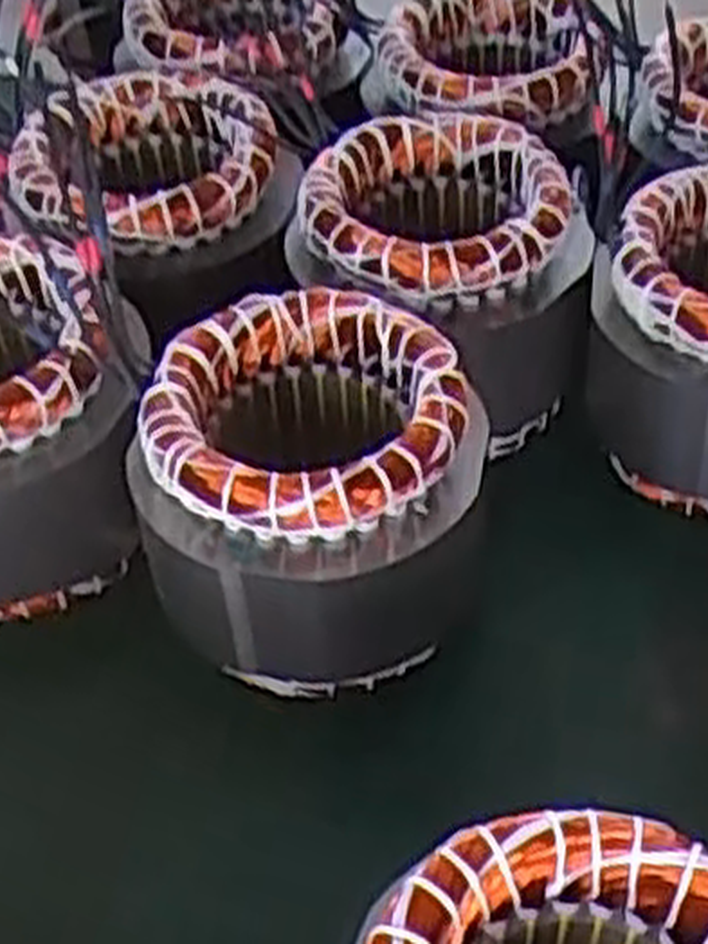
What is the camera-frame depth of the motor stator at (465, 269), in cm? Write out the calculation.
Edges: (310, 163), (565, 397)
Real span across the line of sight ≈ 17.4 cm
Span in pixels = √((565 - 310)² + (397 - 163)²) = 346 px
Focal length ≈ 1370 px
Depth = focal length · real span / span in pixels = 1370 · 17.4 / 346 = 68.9 cm
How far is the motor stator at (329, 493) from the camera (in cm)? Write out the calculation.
Edges: (306, 288), (306, 697)
Real span across the line of sight ≈ 17.8 cm
Span in pixels = 697 - 288 = 409 px
Depth = focal length · real span / span in pixels = 1370 · 17.8 / 409 = 59.6 cm
